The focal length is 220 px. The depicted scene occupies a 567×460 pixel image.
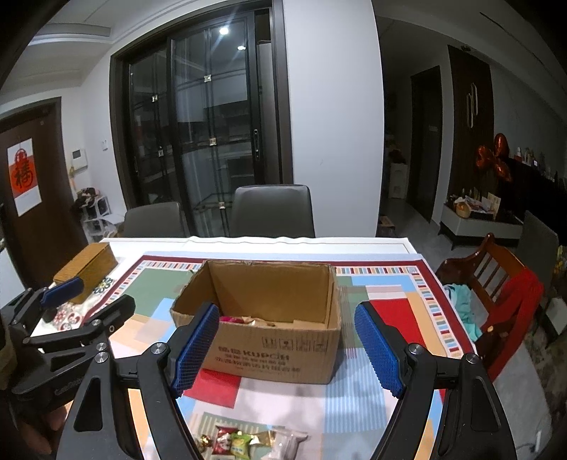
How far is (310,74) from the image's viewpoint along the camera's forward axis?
1020mm

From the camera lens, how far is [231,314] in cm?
43.6

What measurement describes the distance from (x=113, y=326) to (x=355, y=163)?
1.412 meters

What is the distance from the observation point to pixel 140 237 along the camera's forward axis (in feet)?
2.888

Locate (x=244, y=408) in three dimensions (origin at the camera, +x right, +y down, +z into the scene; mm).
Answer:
(-67, 261, 270)

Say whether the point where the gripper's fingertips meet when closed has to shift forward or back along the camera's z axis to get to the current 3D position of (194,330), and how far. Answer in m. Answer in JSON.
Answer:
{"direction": "back", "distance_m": 0.043}

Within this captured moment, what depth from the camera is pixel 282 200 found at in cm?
96.9

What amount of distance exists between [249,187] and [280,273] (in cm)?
72.9

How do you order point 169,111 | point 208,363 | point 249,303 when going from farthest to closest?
1. point 169,111
2. point 249,303
3. point 208,363

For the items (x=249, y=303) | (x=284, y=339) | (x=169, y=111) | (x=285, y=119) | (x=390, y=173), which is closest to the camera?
(x=284, y=339)

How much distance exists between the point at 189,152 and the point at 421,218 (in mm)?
2841

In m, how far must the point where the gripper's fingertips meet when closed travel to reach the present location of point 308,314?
0.300

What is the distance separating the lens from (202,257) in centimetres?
67.2

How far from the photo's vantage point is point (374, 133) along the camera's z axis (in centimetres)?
115.9

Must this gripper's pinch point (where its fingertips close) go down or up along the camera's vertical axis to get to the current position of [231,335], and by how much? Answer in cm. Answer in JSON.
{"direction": "down", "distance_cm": 8.0}

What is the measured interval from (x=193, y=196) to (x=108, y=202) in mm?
1008

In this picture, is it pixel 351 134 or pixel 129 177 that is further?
pixel 129 177

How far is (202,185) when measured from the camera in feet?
5.259

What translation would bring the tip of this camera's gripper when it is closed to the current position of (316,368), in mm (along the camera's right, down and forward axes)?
(40, 139, 141)

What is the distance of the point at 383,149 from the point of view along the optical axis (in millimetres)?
1201

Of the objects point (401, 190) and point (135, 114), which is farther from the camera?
point (401, 190)

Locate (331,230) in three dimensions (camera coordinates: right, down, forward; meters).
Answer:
(0.317, -0.097, 1.527)

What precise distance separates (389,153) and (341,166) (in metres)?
2.401

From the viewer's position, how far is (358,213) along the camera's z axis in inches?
56.67

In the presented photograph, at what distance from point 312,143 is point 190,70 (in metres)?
1.100

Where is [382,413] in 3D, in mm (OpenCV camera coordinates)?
(149, 264, 239)

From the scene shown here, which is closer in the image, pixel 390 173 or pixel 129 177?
pixel 129 177
